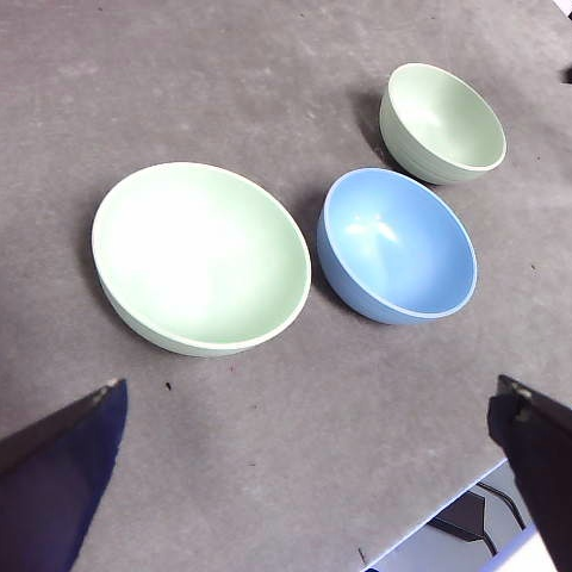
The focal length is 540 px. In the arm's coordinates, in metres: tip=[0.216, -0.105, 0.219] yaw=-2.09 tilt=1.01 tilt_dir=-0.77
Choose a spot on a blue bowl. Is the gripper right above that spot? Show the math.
Blue bowl: at (398, 244)
Going straight down, the gripper lands at: (167, 546)
Offset right in the image ~ 0.164 m
Offset up in the image ~ 0.248 m
Image right, in the arm's axes = (cos(yaw), sin(yaw)) = (cos(-2.09), sin(-2.09)) = (-0.496, -0.868)
Image up, in the arm's axes = (-sin(yaw), cos(yaw)) = (0.868, -0.496)
Move = offset right * image right + offset up * image up = 0.164 * (-0.496, -0.868) + 0.248 * (0.868, -0.496) = (0.134, -0.265) m
New position = tip + move = (0.216, -0.105) + (0.134, -0.265) = (0.350, -0.370) m
Distance to move = sqrt(0.134**2 + (-0.265)**2) = 0.297 m
Lined up (within 0.02 m)? 0.297 >= 0.02, so no
